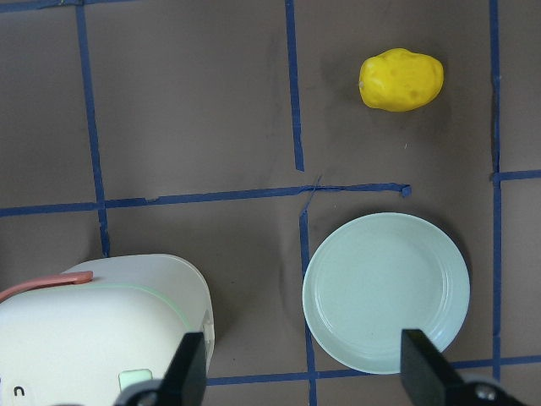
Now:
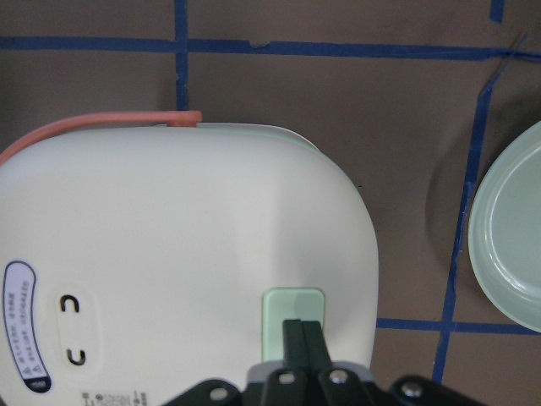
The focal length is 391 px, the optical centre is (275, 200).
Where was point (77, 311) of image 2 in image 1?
[24, 396]
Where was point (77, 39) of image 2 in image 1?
[32, 207]
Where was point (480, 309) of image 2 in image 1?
[333, 360]
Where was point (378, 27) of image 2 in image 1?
[226, 181]
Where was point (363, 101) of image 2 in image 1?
[225, 227]
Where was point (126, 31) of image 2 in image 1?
[64, 200]
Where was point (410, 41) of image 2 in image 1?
[248, 188]
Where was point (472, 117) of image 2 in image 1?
[298, 230]
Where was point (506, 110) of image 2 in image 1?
[319, 223]
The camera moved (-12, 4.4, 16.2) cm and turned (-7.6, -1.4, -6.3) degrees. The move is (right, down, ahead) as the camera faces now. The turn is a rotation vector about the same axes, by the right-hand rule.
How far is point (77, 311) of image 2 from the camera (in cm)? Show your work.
Match in image 1: (24, 396)
Lens distortion: small
Corrected for the turn = (24, 396) rotated by (7.6, 1.4, 6.3) degrees = (33, 307)
Disparity in x = 33 − 77 = -44 px
Pixels from centre = 33 − 275 = -242 px
Depth = (focal length × move right − pixels from centre × move ahead) / disparity = (391 × (-12) − (-242) × 16.2) / (-44) = (-4692 − (-3920.4)) / (-44) = -771.6 / (-44) = 17.5 cm
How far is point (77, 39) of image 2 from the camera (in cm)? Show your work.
Match in image 1: (32, 207)
Lens distortion: small
Corrected for the turn = (32, 207) rotated by (7.6, 1.4, 6.3) degrees = (46, 129)
Disparity in y = 129 − 39 = 90 px
Pixels from centre = 129 − 200 = -71 px
Depth = (focal length × move down − pixels from centre × move ahead) / disparity = (391 × 4.4 − (-71) × 16.2) / 90 = (1720.4 − (-1150.2)) / 90 = 2870.6 / 90 = 31.9 cm
